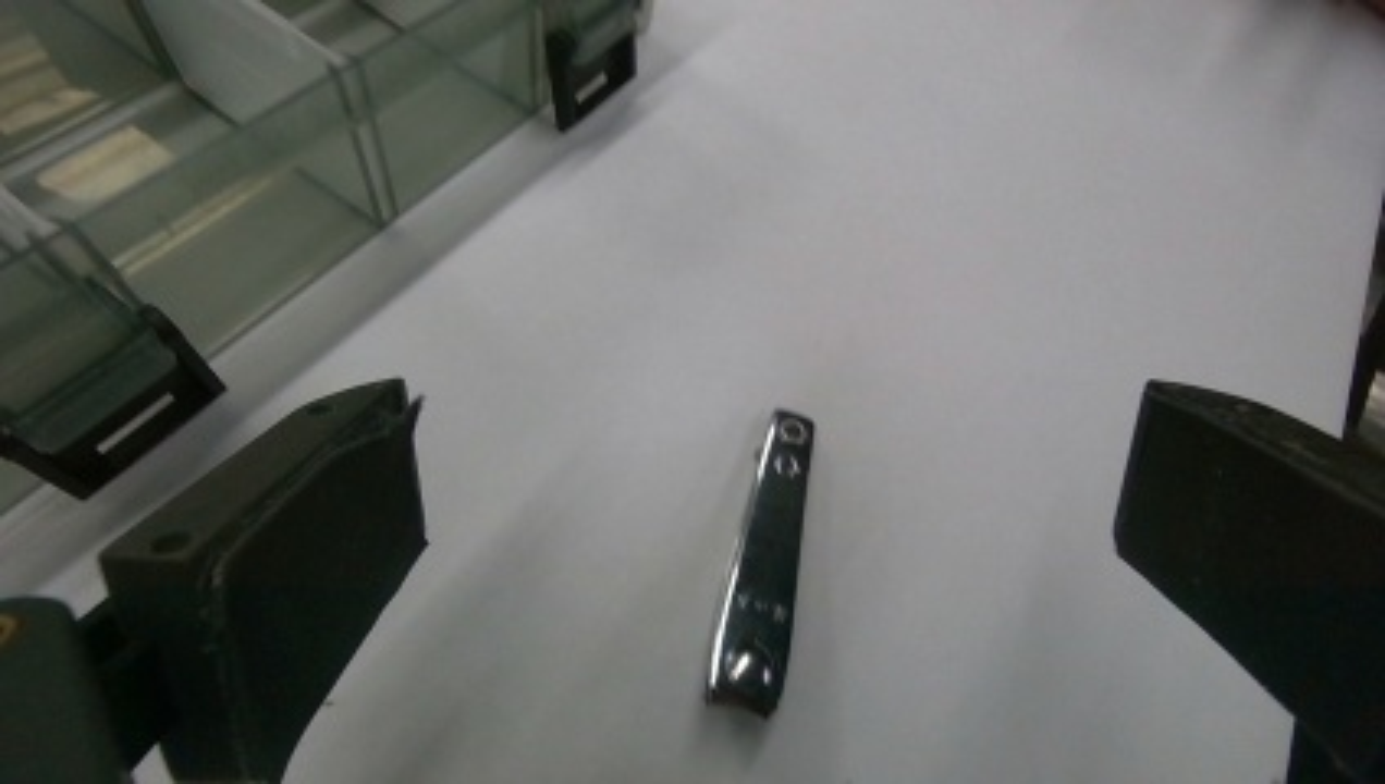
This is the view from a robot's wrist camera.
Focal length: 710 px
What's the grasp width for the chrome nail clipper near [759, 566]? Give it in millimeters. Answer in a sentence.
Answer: From the image, the width of the chrome nail clipper near [759, 566] is estimated at 12 mm.
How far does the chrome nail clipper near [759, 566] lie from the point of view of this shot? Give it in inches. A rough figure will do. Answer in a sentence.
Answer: The depth of the chrome nail clipper near [759, 566] is 5 in.
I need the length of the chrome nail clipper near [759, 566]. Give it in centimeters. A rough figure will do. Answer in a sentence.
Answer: The span of the chrome nail clipper near [759, 566] along its longest direction is 6 cm.
